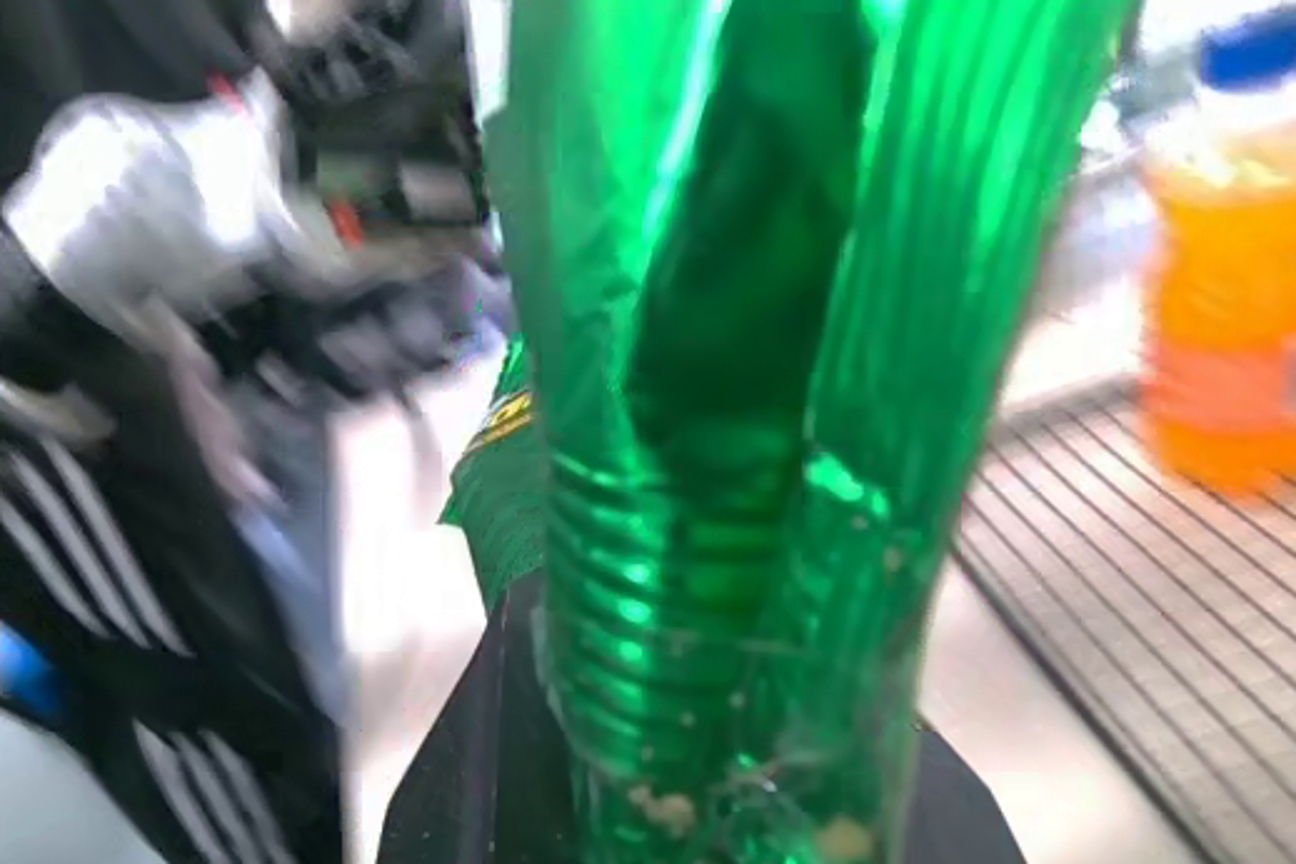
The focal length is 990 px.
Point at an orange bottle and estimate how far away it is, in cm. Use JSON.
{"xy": [1247, 288], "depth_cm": 31.1}
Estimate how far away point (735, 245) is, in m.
0.048
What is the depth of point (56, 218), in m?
0.319
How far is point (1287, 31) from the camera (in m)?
0.284
